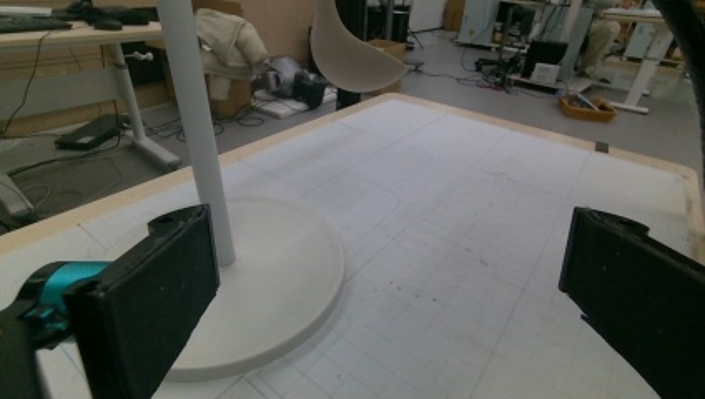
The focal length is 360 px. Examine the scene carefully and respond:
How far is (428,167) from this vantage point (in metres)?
0.51

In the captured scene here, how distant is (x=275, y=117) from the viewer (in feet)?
7.96

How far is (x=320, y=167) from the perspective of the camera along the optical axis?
496mm

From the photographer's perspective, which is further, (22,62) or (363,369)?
(22,62)

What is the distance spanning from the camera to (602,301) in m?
0.08

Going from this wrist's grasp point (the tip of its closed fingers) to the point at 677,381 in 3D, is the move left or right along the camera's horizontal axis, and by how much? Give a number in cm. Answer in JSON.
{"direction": "right", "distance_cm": 4.5}

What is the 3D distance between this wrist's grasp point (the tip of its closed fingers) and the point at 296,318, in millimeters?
184

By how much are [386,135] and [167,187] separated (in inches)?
13.35

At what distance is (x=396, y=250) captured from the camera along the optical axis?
357mm

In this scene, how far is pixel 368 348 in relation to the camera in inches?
10.37

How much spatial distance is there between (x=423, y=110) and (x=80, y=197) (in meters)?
1.59

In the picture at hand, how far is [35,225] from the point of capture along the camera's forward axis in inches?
14.48

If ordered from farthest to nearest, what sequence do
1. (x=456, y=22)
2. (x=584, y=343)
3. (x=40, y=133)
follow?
(x=456, y=22) → (x=40, y=133) → (x=584, y=343)

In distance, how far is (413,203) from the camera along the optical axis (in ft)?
1.41

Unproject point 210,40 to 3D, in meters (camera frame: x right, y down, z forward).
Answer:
(-0.790, -0.882, 1.992)

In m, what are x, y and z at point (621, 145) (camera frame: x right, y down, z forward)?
(1.744, -0.353, 2.327)

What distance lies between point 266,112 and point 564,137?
2.09 m

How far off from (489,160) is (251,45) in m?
1.91

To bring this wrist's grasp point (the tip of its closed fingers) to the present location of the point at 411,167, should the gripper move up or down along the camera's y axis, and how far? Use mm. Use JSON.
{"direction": "up", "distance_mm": 53}

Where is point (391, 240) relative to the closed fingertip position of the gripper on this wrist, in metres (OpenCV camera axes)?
(0.030, 0.034, 0.257)

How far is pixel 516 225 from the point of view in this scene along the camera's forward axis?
1.317 feet

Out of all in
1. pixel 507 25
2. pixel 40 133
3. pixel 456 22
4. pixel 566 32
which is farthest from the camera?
pixel 456 22

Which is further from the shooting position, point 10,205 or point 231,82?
point 231,82

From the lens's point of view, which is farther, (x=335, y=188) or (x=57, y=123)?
(x=57, y=123)

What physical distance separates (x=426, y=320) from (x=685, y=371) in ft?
0.78

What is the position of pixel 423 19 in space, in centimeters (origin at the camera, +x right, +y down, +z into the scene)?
(92.3, -237.0, 471.4)

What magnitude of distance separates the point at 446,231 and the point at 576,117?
2921mm
